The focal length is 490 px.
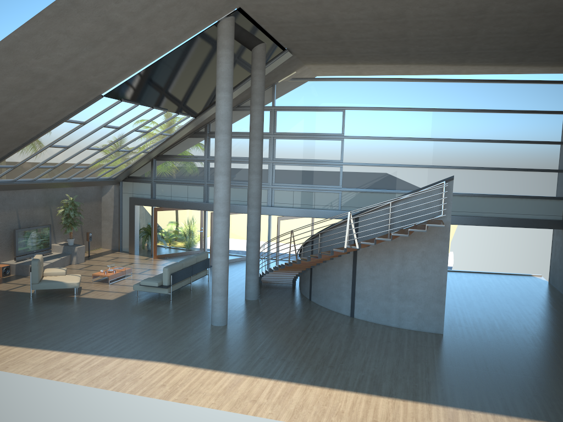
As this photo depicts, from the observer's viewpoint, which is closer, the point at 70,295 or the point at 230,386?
the point at 230,386

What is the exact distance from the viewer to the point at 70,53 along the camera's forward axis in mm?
9223

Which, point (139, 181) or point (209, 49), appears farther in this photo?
point (139, 181)

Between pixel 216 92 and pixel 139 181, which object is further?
pixel 139 181

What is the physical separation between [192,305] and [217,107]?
5230 mm

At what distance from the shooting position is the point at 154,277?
13245 mm

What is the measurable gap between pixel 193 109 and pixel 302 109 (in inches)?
147

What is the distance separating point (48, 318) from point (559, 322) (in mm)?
12569

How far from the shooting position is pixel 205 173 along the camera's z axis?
17.9m

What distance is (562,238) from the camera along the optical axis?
620 inches

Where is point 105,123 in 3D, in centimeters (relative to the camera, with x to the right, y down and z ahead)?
(-478, -237, 1326)

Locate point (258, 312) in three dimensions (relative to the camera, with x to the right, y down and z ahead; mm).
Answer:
(-577, 2581, 12337)

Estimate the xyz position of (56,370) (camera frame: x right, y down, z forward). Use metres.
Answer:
(-3.98, 2.81, 8.62)

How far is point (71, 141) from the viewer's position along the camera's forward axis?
43.9ft

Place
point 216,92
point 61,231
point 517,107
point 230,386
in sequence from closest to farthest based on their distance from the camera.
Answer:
point 230,386, point 216,92, point 517,107, point 61,231

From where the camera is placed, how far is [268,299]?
44.7 ft

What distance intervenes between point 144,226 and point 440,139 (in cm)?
1302

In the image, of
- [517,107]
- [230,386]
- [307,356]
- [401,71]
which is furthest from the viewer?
[401,71]

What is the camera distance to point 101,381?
824cm

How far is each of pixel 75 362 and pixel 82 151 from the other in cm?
744

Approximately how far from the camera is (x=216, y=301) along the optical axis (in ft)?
36.7

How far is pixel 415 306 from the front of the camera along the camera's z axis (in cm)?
1133

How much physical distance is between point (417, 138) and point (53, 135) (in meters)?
11.0
